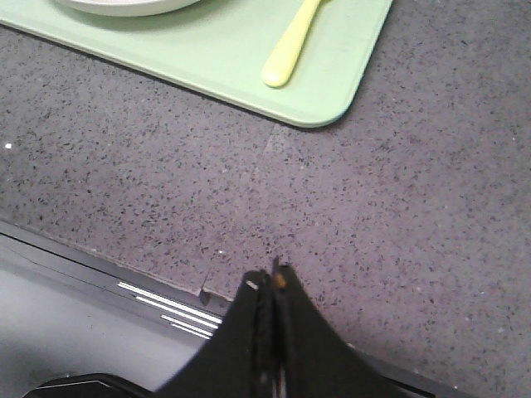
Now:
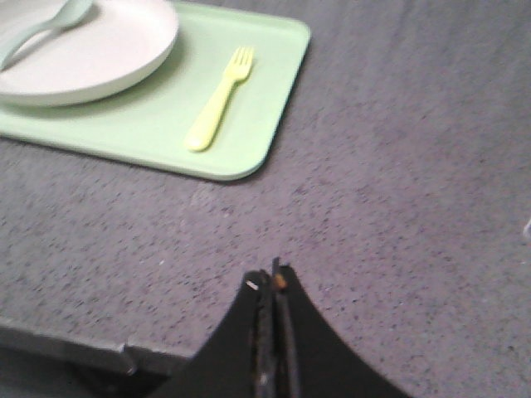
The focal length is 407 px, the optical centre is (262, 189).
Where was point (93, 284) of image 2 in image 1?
[170, 225]
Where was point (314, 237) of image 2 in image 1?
[395, 204]
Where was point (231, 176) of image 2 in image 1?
[309, 123]
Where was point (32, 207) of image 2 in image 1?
[106, 134]
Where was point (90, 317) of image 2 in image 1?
[169, 258]
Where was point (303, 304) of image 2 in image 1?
on the gripper
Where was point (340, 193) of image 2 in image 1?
[431, 155]
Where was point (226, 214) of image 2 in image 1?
[303, 166]
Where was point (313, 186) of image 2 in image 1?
[400, 144]
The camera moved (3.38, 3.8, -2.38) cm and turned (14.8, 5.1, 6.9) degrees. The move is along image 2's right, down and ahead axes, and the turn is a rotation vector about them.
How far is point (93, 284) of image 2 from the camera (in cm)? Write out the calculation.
Same point in image 1: (170, 225)
Lens distortion: small
Corrected for the turn = (170, 225) rotated by (-14.8, -5.1, -6.9) degrees = (136, 353)
Shift in y = 353 - 284 = 69 px
Pixels from centre = 353 - 189 = 164 px
Depth = (focal length · move down - pixels from centre · move ahead) / shift = (407 · 3.8 - 164 · (-2.38)) / 69 = (1546.6 - (-390.32)) / 69 = 1936.92 / 69 = 28.1 cm
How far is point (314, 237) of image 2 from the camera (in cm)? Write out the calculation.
Same point in image 1: (395, 204)
Lens distortion: small
Corrected for the turn = (395, 204) rotated by (-14.8, -5.1, -6.9) degrees = (367, 296)
Shift in y = 296 - 237 = 59 px
Pixels from centre = 296 - 189 = 107 px
Depth = (focal length · move down - pixels from centre · move ahead) / shift = (407 · 3.8 - 107 · (-2.38)) / 59 = (1546.6 - (-254.66)) / 59 = 1801.26 / 59 = 30.5 cm
